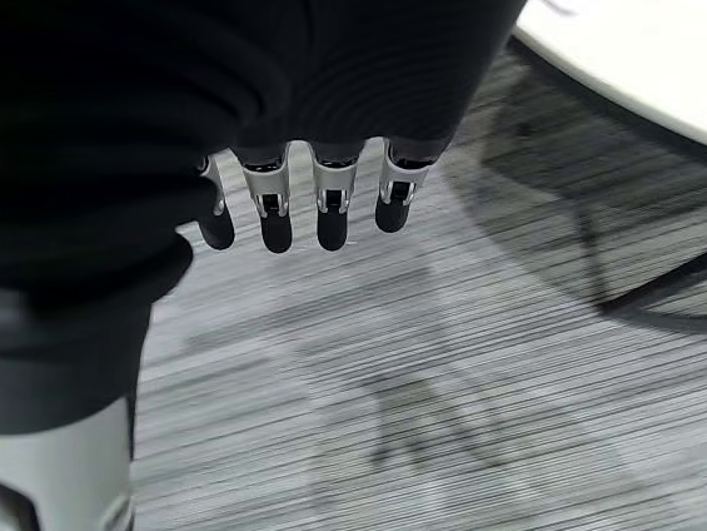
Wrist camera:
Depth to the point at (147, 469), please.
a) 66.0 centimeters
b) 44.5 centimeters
a) 66.0 centimeters
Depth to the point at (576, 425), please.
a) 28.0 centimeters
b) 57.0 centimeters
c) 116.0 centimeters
b) 57.0 centimeters
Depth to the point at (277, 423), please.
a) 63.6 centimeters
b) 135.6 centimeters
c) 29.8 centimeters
a) 63.6 centimeters
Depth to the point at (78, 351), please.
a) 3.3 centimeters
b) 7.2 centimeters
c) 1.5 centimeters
b) 7.2 centimeters
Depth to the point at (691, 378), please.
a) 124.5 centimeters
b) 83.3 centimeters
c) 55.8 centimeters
c) 55.8 centimeters
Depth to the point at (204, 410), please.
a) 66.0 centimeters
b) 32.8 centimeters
a) 66.0 centimeters
